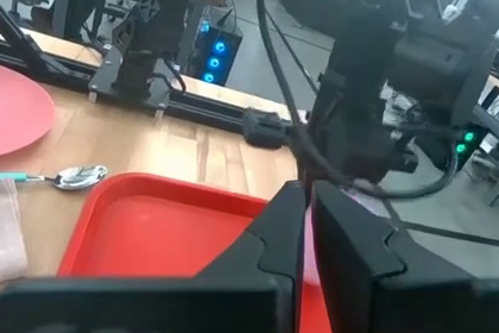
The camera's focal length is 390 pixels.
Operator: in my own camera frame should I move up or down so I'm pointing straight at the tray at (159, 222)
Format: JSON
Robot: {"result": "down"}
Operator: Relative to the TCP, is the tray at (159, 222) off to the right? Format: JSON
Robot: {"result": false}
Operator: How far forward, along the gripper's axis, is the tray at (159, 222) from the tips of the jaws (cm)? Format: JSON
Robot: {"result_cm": 29.5}
